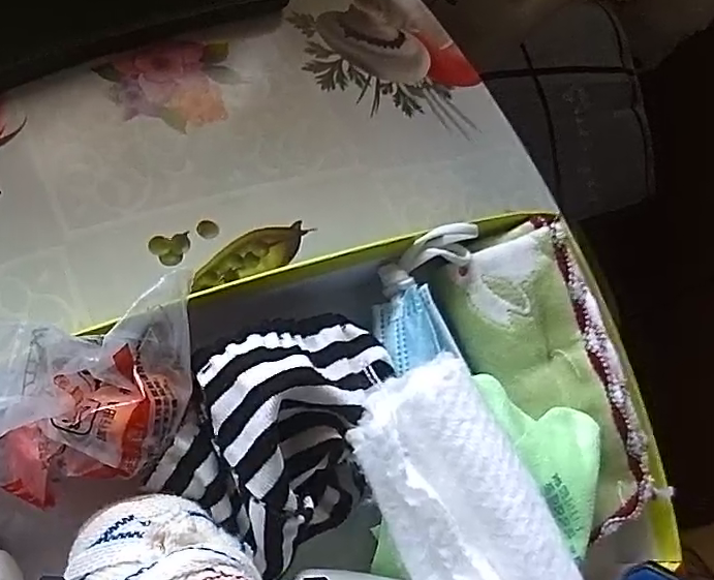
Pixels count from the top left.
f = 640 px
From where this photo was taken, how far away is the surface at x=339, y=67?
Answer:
The depth is 0.281 meters.
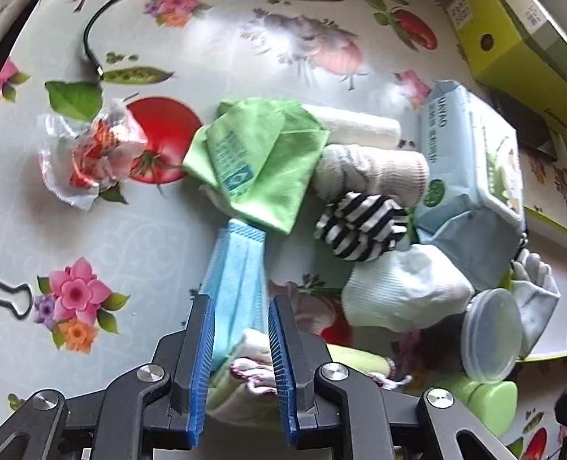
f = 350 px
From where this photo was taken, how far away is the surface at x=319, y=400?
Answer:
The depth is 0.078 meters.
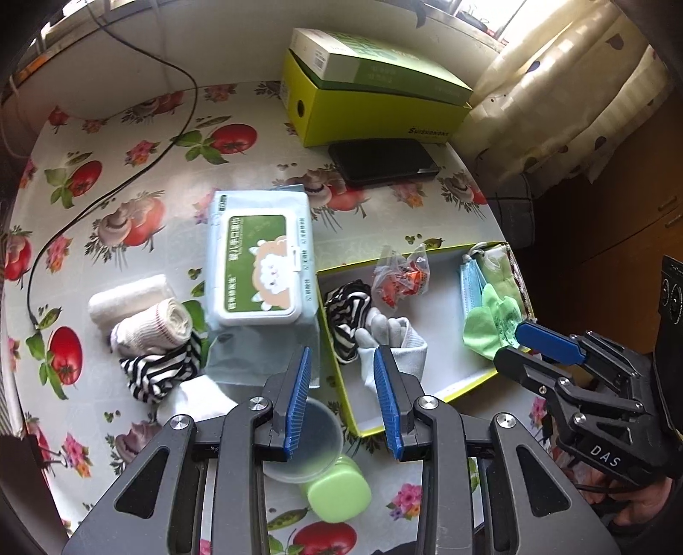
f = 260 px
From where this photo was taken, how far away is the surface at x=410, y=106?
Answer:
The depth is 0.295 meters.
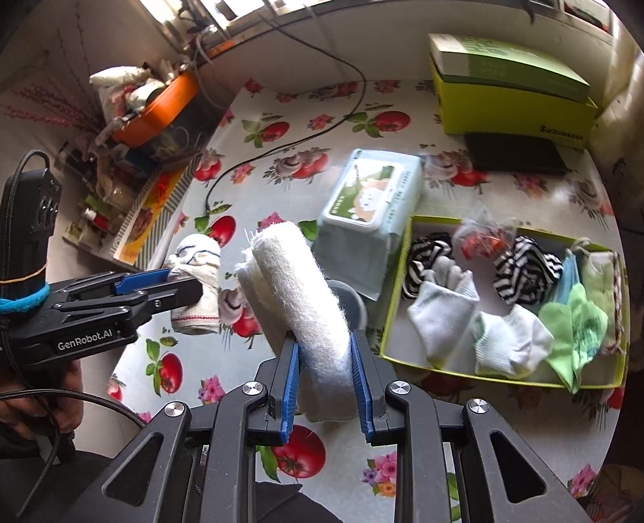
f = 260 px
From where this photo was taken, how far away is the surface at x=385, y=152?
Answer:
The depth is 0.290 meters.
